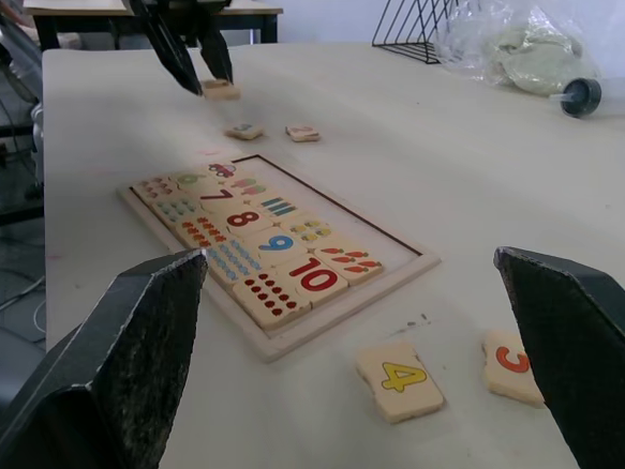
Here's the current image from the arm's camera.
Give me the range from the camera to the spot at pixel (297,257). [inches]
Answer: 9.5in
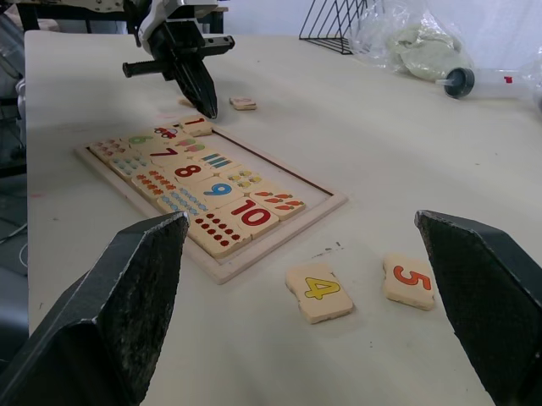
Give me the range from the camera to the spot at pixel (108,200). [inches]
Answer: 9.0in
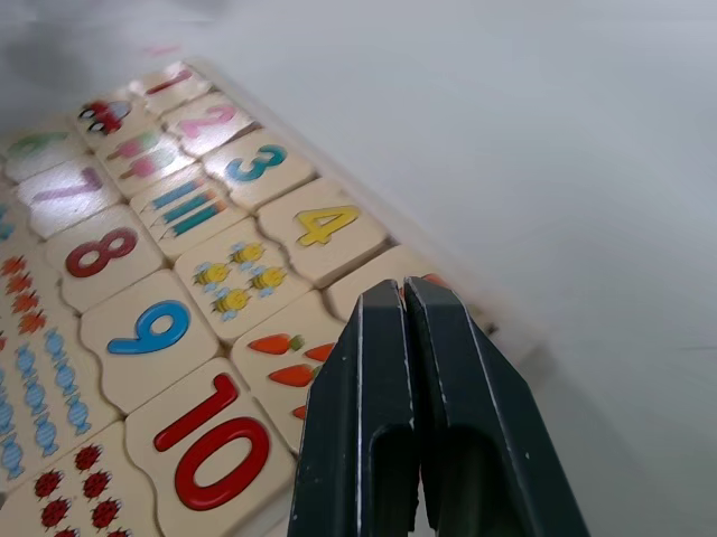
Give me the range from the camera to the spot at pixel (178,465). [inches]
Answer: 3.7in
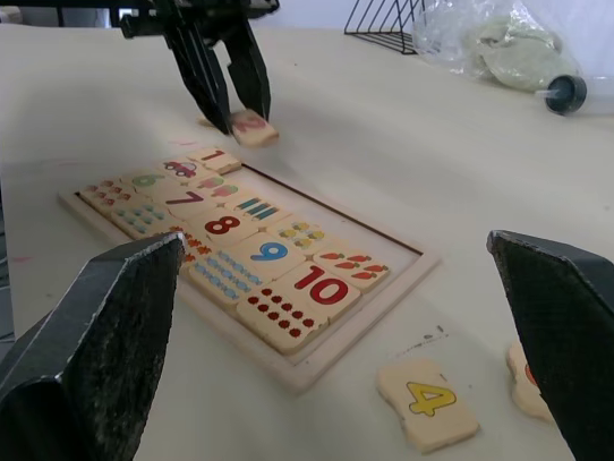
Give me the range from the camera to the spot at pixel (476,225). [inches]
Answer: 11.5in
